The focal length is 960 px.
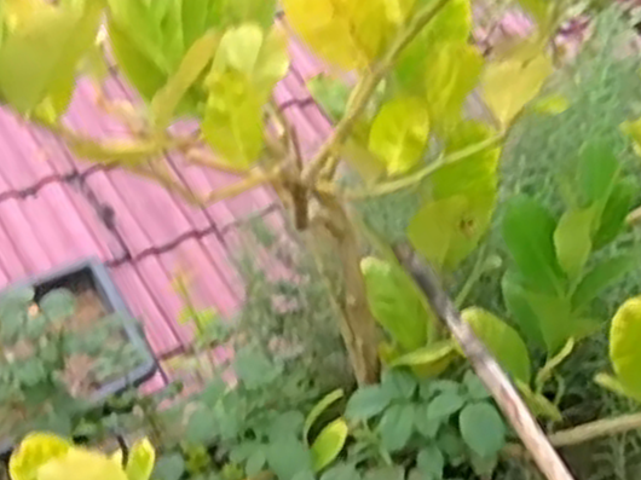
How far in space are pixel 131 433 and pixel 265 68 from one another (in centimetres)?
59.3

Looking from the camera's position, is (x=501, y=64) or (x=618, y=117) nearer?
(x=501, y=64)

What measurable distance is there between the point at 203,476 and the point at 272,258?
262 mm

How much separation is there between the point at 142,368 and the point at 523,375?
37.4cm

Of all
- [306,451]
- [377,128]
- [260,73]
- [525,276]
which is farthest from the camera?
[306,451]

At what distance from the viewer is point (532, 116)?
0.88 m

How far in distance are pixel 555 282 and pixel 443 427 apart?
118 millimetres

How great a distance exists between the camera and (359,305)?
0.64 m

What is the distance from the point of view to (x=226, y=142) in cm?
39.7

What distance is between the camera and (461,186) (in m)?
0.64

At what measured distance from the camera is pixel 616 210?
61.2 cm

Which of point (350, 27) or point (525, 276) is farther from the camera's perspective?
point (525, 276)

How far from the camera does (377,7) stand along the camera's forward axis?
396 mm

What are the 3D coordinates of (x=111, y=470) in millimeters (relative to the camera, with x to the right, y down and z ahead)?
(-118, 130, 527)

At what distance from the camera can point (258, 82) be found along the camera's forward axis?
1.274 ft

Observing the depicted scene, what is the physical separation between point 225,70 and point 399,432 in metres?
0.33

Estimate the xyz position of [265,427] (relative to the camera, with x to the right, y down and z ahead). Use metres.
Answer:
(-0.041, 0.140, 0.707)

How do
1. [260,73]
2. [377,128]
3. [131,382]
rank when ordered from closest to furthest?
[260,73] < [377,128] < [131,382]

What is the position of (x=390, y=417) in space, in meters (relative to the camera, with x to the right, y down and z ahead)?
(0.047, 0.120, 0.642)

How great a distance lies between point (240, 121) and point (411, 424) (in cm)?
31.1

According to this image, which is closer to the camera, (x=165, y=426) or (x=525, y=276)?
(x=525, y=276)

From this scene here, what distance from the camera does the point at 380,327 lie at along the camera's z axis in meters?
0.69

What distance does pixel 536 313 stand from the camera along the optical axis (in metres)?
0.62
